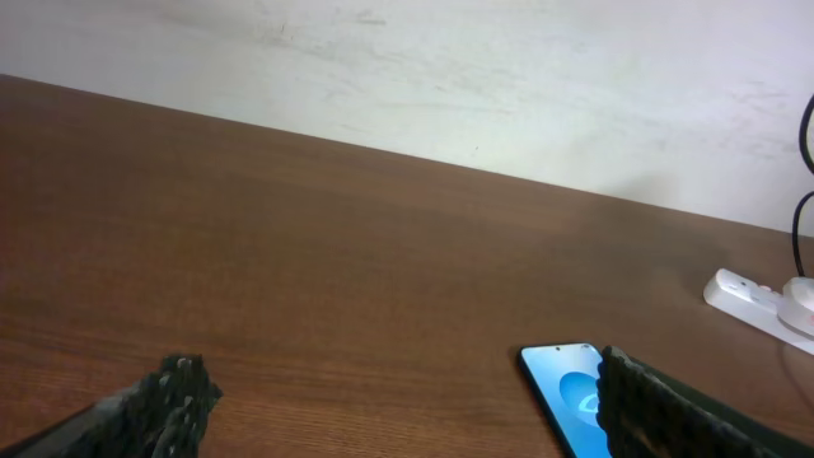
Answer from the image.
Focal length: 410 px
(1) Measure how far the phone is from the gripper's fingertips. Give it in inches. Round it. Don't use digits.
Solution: ten inches
